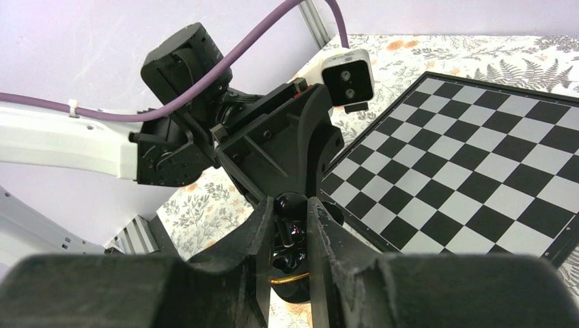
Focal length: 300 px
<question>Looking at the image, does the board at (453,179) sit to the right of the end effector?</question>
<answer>yes</answer>
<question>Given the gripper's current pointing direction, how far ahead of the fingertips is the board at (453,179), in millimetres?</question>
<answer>154 millimetres</answer>
